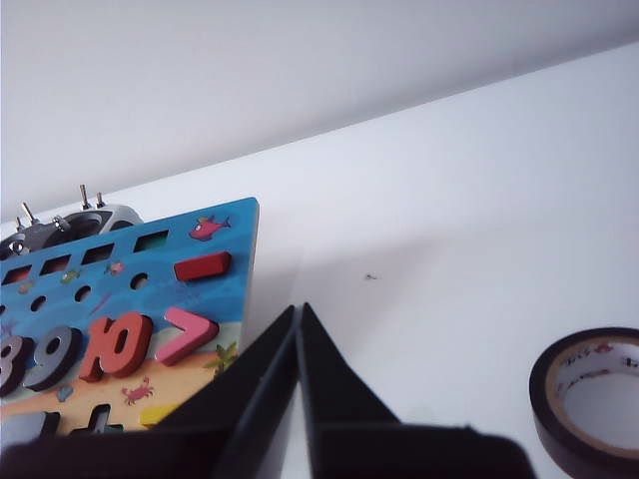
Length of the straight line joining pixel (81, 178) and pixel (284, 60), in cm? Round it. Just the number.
36
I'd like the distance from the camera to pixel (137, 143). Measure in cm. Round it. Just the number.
64
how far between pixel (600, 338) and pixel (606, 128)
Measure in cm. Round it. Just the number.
24
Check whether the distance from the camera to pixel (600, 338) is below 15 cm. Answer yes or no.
No
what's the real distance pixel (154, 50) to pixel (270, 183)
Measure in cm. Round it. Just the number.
23
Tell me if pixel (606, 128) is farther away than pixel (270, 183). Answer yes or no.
No
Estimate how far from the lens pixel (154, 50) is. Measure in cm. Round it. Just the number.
56
